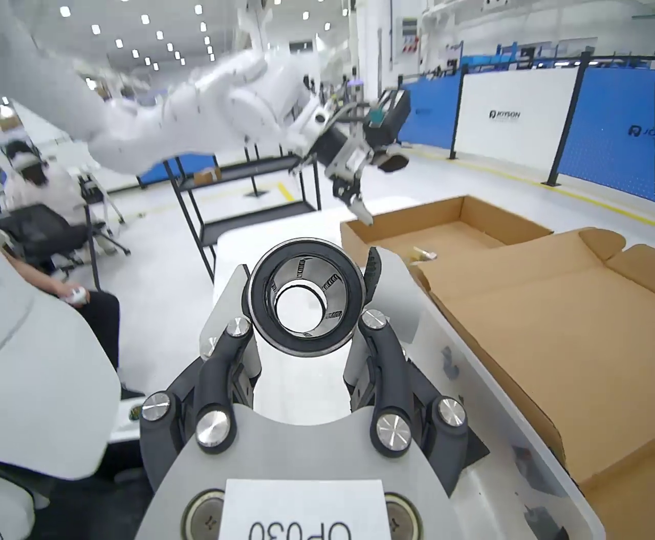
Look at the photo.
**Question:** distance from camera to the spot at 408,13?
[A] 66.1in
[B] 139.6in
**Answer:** B

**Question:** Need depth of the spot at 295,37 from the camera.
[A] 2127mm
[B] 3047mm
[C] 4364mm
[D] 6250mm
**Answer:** C

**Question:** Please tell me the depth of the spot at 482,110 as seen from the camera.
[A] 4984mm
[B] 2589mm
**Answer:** B

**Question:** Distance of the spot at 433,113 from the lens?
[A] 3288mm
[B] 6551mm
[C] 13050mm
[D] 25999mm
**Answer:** A

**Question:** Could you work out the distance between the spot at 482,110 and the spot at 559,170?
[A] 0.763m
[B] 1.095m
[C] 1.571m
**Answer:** B

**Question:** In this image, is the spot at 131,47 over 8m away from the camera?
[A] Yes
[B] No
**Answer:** B

